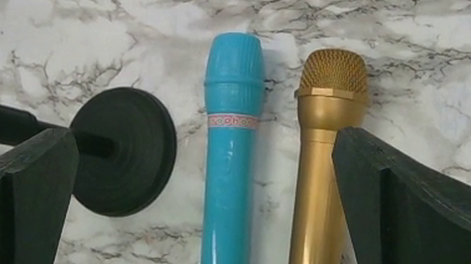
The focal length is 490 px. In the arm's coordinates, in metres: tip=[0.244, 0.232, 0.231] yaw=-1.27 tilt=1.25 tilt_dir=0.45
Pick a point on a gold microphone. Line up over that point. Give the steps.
Gold microphone: at (320, 199)
Where the gripper would land: (351, 202)
Offset right in the image ≈ -0.013 m
Offset up in the image ≈ 0.000 m
Image right, in the arm's axes = (cos(yaw), sin(yaw)) = (cos(-1.27), sin(-1.27)) = (0.296, -0.955)
Image up, in the arm's axes = (-sin(yaw), cos(yaw)) = (0.955, 0.296)
Move = offset right × image right + offset up × image up = -0.013 × (0.296, -0.955) + 0.000 × (0.955, 0.296) = (-0.004, 0.012) m
New position = tip + move = (0.244, 0.232) + (-0.004, 0.012) = (0.240, 0.244) m
Length of the move = √((-0.004)² + 0.012²) = 0.013 m
Lined up before the move (within 0.02 m)? 0.013 < 0.02, so yes
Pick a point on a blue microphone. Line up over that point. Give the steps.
Blue microphone: at (227, 187)
Where the gripper would land: (351, 202)
Offset right in the image ≈ -0.076 m
Offset up in the image ≈ 0.012 m
Image right, in the arm's axes = (cos(yaw), sin(yaw)) = (cos(-1.27), sin(-1.27)) = (0.296, -0.955)
Image up, in the arm's axes = (-sin(yaw), cos(yaw)) = (0.955, 0.296)
Move = offset right × image right + offset up × image up = -0.076 × (0.296, -0.955) + 0.012 × (0.955, 0.296) = (-0.011, 0.076) m
New position = tip + move = (0.244, 0.232) + (-0.011, 0.076) = (0.233, 0.308) m
Length of the move = √((-0.011)² + 0.076²) = 0.077 m
Lined up before the move (within 0.02 m)? 0.077 ≥ 0.02, so no
